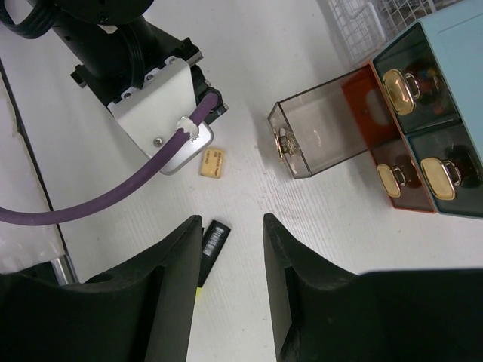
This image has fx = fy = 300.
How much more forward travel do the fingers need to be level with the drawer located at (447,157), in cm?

9.1 cm

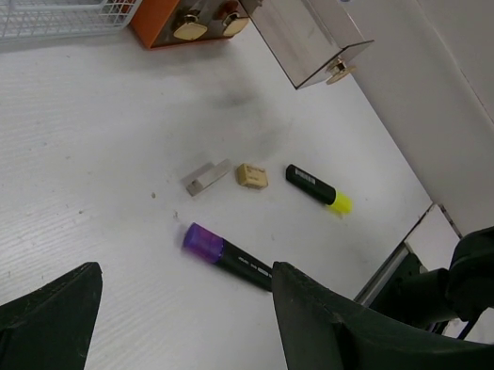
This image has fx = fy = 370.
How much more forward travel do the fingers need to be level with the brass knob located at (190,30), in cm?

33.6 cm

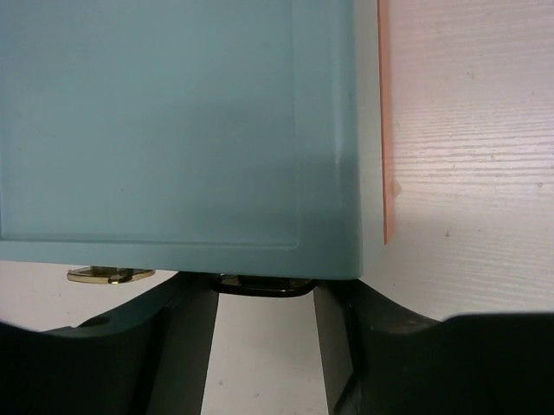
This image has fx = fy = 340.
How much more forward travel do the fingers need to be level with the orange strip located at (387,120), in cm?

10.2 cm

